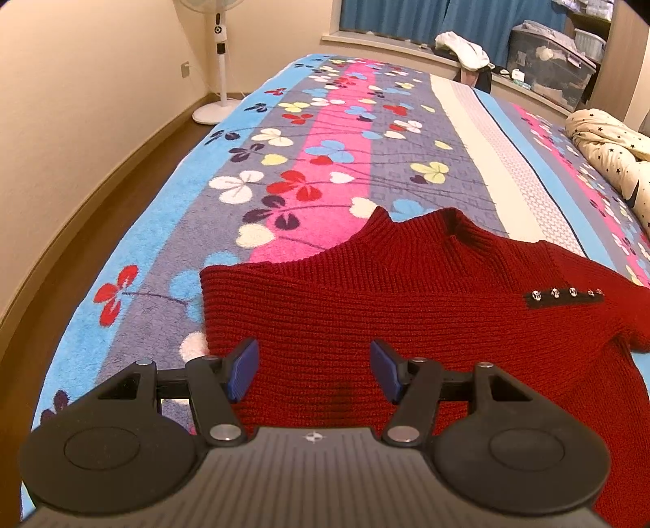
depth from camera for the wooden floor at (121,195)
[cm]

111.5 cm

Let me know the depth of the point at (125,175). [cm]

118.1 cm

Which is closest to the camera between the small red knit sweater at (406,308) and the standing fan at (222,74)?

The small red knit sweater

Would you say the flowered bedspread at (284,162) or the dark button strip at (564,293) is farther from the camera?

The flowered bedspread

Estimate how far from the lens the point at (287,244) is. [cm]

30.6 cm

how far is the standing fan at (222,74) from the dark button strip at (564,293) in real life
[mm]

1887 mm

